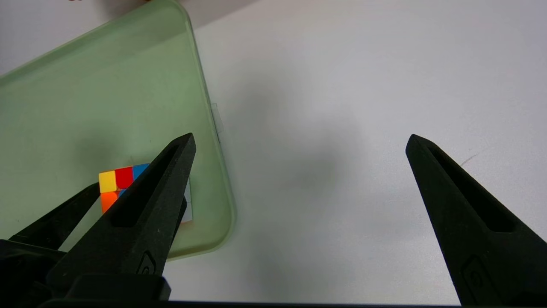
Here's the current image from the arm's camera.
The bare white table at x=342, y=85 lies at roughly 25.1 cm from the camera.
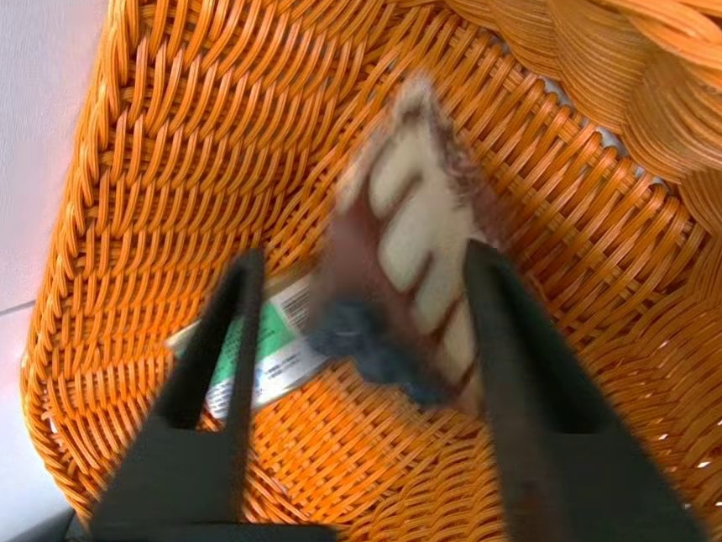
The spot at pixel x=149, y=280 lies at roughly 22.7 cm from the camera.
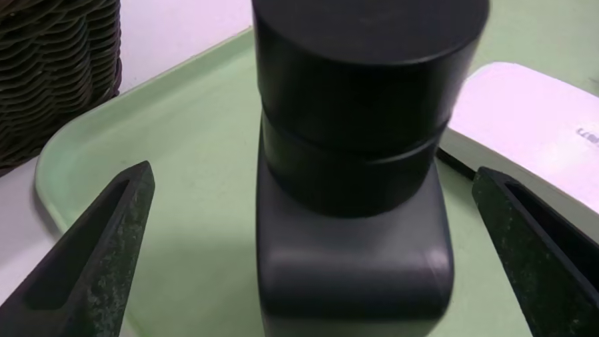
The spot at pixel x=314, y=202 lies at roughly 7.4 cm from the camera.
